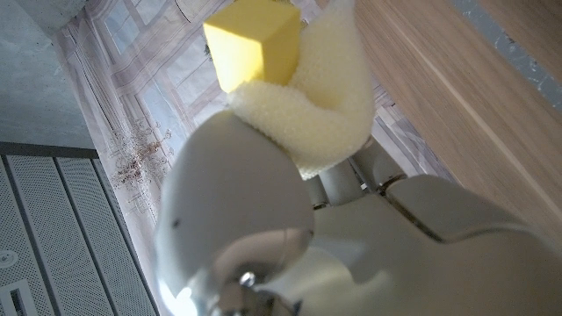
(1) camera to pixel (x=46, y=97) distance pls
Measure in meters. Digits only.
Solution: 1.01
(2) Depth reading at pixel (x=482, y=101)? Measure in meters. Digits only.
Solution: 0.27
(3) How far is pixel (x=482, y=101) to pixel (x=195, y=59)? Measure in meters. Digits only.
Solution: 0.68
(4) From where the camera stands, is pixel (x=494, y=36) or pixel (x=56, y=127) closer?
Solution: pixel (x=494, y=36)
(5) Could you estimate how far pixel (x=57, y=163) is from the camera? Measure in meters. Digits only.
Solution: 1.23
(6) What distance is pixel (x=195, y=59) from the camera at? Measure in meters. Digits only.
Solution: 0.61
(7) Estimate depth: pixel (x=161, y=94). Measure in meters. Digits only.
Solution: 0.64
